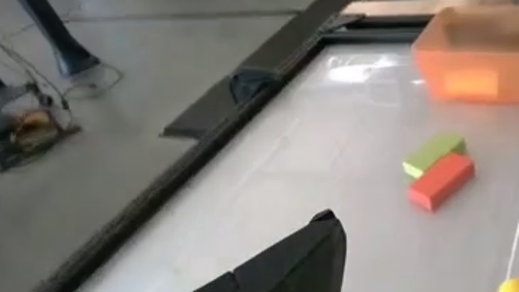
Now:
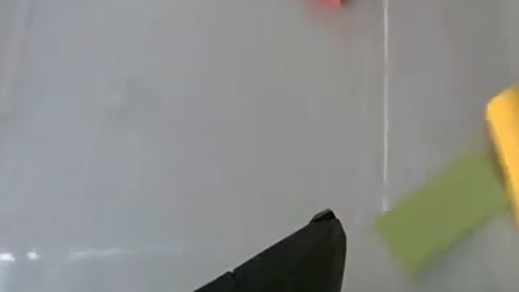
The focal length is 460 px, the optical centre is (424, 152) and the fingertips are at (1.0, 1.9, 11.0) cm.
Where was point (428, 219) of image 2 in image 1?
out of view
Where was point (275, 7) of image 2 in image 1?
[391, 205]
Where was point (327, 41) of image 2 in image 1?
[415, 231]
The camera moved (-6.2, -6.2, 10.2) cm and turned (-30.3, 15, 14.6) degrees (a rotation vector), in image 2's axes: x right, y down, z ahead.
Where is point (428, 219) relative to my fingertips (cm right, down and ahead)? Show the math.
Match in image 1: out of view, so can't triangulate
Depth by eye: about 21.7 cm
Right of the camera = (x - centre x) * depth / focal length = (428 - 424) * 21.7 / 460 = 0.2 cm
Down from the camera = (y - centre y) * depth / focal length = (219 - 152) * 21.7 / 460 = 3.2 cm
From the fingertips = (right, down, depth) - fingertips = (0.2, 3.2, 21.7) - (1.0, 1.9, 11.0) = (-0.8, 1.3, 10.7) cm
Is that point where the fingertips would close? no
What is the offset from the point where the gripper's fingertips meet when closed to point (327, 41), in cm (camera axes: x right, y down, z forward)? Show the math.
Match in image 1: (415, 231)
Lens distortion: small
With the camera's turn undone = (415, 231) rotated by (30.3, -15, -14.6) degrees = (275, -4)
Parallax in x = 275 - 327 = -52 px
Pixels from centre = 275 - 424 = -149 px
Depth = (focal length * move right - pixels from centre * move ahead) / parallax = (460 * (-6.2) - (-149) * 10.2) / (-52) = (-2852 - (-1519.8)) / (-52) = -1332.2 / (-52) = 25.6 cm
Right of the camera = (x - centre x) * depth / focal length = (327 - 424) * 25.6 / 460 = -5.4 cm
Down from the camera = (y - centre y) * depth / focal length = (41 - 152) * 25.6 / 460 = -6.2 cm
From the fingertips = (right, down, depth) - fingertips = (-5.4, -6.2, 25.6) - (1.0, 1.9, 11.0) = (-6.4, -8.1, 14.6) cm
Is that point where the fingertips would close? no
